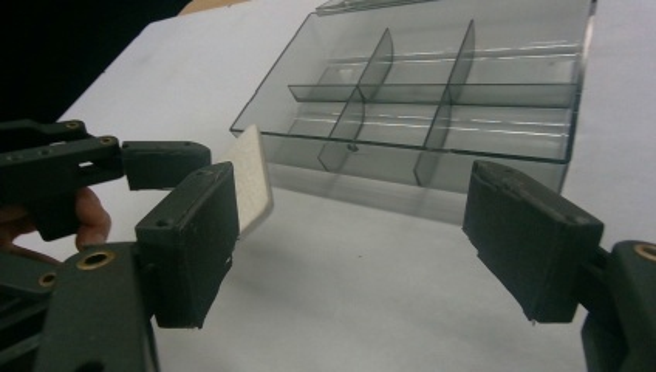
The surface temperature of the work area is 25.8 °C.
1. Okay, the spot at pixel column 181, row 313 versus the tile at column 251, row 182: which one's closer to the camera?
the spot at pixel column 181, row 313
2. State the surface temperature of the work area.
The surface temperature of the work area is 25.8 °C.
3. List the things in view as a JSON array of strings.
["clear plastic compartment box", "black gripper jaws", "second black gripper", "flat off-white piece", "person's fingers", "white surface"]
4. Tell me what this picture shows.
Black gripper jaws are in front of a clear plastic compartment box on a white surface, with a flat off-white piece beside another black gripper at the left and a person's fingers at the left edge.
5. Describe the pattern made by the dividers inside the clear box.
The dividers cross each other to form a grid of rectangular compartments.
